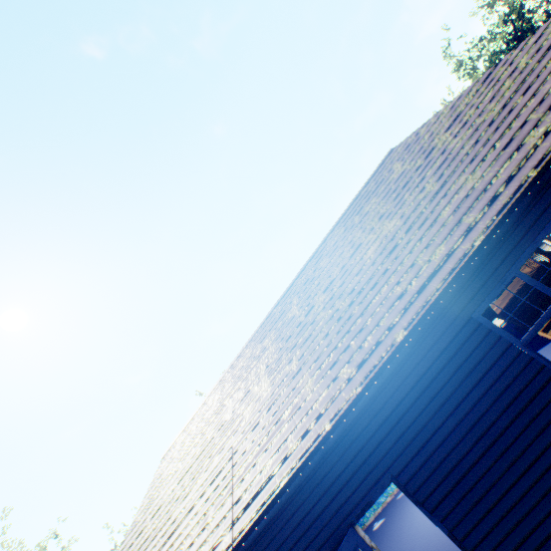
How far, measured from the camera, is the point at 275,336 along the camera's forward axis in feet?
34.4

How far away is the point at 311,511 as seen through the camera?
5865 millimetres

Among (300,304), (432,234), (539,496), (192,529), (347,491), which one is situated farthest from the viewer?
(300,304)

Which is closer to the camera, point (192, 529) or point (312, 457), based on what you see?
point (312, 457)

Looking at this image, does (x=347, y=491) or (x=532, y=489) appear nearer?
(x=532, y=489)

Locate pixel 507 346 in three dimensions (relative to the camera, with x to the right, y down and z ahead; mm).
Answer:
(3712, 1128, 5066)

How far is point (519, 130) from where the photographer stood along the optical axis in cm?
602

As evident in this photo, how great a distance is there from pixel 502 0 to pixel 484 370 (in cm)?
5057

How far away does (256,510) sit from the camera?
612 centimetres

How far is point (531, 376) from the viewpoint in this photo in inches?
192

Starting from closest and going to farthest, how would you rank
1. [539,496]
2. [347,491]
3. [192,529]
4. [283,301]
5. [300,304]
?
[539,496]
[347,491]
[192,529]
[300,304]
[283,301]

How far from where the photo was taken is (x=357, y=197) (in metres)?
11.6

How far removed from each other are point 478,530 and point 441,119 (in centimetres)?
976

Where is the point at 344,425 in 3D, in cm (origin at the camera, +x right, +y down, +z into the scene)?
(118, 257, 546)

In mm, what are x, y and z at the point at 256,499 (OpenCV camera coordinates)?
(-365, 4410, 6313)

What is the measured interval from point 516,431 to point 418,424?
1.37m

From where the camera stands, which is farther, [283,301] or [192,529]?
[283,301]

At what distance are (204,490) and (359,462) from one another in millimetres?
4867

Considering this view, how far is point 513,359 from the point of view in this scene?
197 inches

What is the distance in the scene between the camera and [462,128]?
794 centimetres

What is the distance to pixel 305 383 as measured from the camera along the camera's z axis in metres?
7.27

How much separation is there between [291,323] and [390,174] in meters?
5.71

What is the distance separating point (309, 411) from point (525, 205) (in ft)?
17.2
